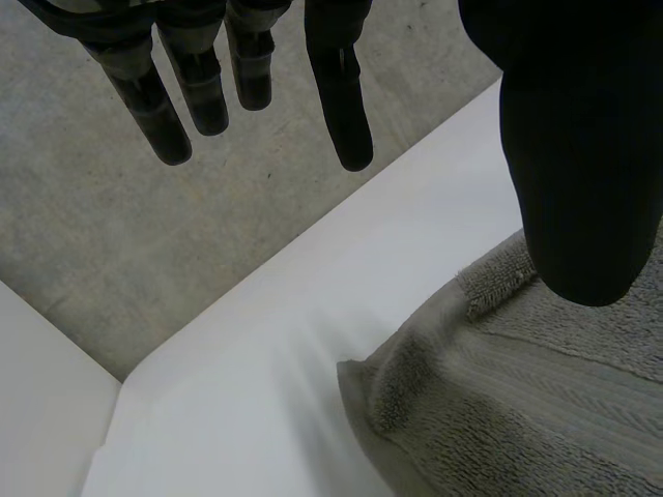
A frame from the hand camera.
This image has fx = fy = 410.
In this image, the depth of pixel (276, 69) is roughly 56.7 centimeters.
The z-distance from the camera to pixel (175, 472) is 31.8 centimeters.
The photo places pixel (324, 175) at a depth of 62.5 centimeters.
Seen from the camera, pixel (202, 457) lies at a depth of 31.5 centimeters.
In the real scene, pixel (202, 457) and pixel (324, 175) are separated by 42.5 centimeters, point to point.
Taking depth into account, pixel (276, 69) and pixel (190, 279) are 32.3 centimeters apart.
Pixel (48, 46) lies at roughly 48.0 centimeters from the camera.
